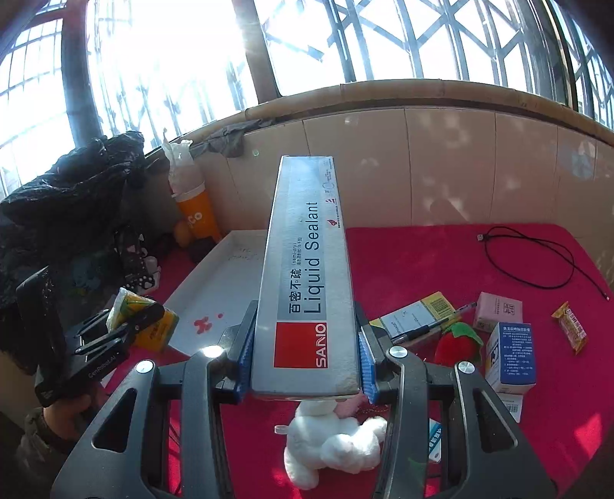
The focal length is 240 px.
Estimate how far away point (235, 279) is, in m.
0.455
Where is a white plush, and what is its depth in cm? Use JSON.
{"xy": [330, 441], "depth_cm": 14.7}
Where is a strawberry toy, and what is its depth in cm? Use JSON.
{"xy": [459, 344], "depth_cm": 20.1}
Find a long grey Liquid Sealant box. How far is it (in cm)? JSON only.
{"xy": [305, 269], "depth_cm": 11.2}
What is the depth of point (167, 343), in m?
0.220
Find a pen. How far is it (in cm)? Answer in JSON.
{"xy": [422, 330], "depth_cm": 24.5}
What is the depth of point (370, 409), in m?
0.209
